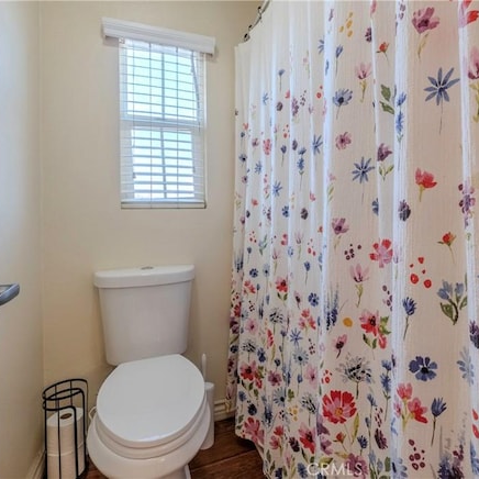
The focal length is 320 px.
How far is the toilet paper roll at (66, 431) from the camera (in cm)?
125.5
